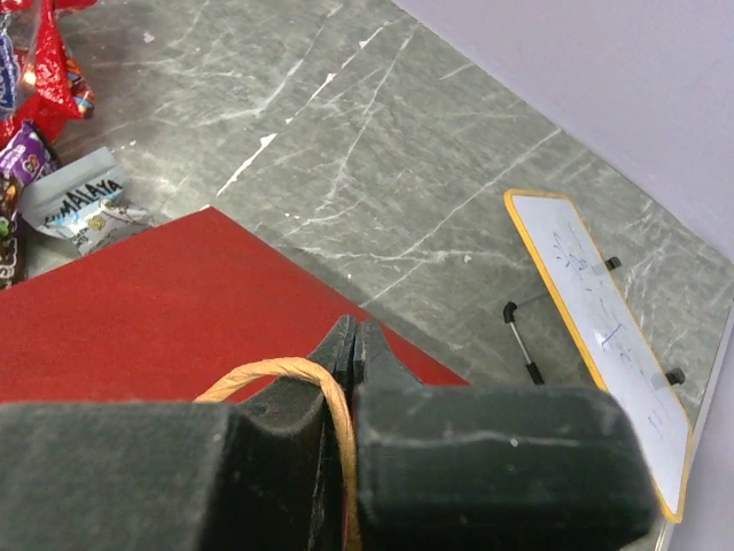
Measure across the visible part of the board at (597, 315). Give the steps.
True size ≈ 29.7 cm
Edges: (532, 192), (685, 483)
Size in pixels = √((685 - 532)² + (483 - 192)²) = 329 px
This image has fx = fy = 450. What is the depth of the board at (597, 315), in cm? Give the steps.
Depth = focal length · true size / size in pixels = 450 · 29.7 / 329 = 40.6 cm
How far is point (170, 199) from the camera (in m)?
0.455
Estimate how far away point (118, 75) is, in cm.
48.0
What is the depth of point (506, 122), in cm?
59.4
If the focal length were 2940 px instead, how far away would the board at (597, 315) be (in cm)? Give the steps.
Depth = focal length · true size / size in pixels = 2940 · 29.7 / 329 = 265.4 cm
